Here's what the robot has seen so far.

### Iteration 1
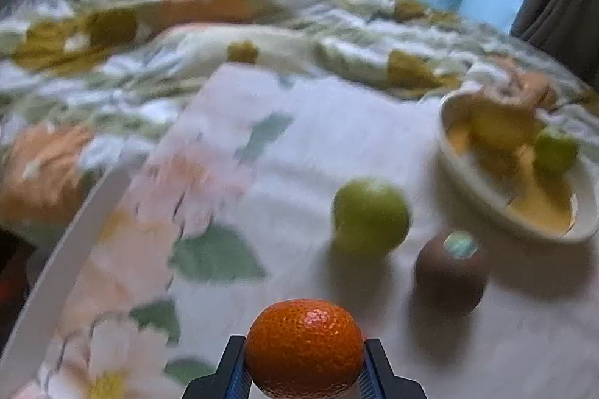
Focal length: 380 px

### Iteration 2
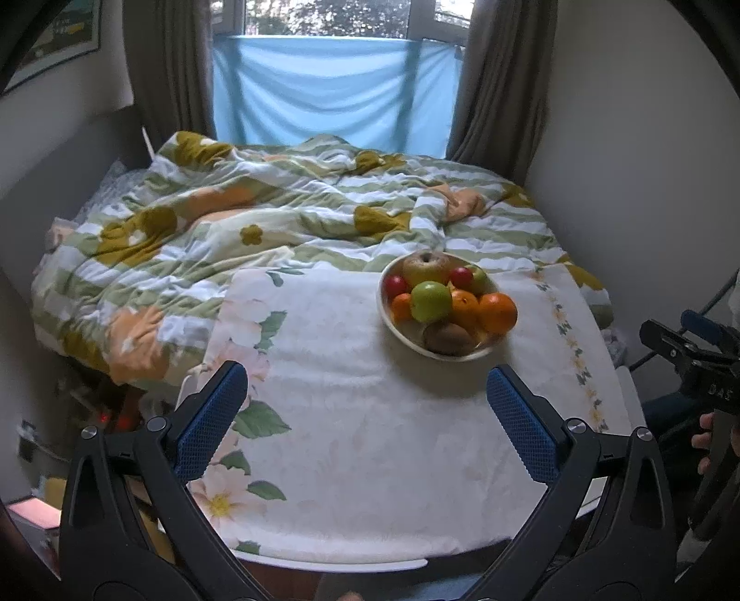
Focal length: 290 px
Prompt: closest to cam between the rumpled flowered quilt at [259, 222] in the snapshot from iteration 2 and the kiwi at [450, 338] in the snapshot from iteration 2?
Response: The kiwi, it seems.

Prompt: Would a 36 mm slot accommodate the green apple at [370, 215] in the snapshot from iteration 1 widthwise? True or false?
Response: False.

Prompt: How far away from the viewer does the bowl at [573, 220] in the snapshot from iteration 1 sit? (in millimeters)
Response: About 306 mm from the camera.

